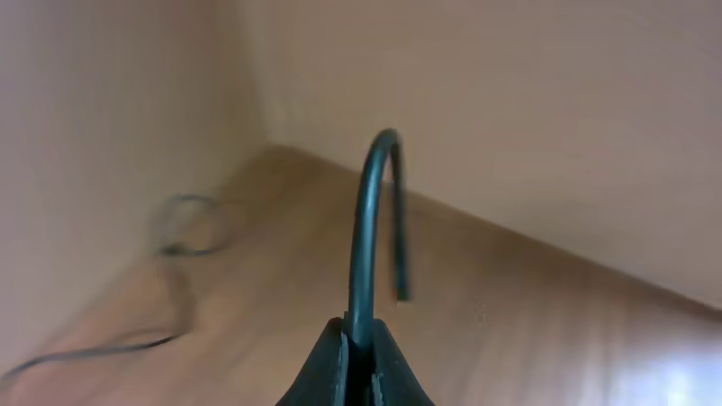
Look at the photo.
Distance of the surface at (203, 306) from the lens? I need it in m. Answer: 0.522
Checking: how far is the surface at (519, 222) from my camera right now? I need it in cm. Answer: 57.6
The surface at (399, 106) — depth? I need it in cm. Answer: 56.9
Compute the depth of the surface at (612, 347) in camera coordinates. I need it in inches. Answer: 17.8
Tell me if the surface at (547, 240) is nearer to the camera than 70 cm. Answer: Yes
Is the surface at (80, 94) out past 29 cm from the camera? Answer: Yes
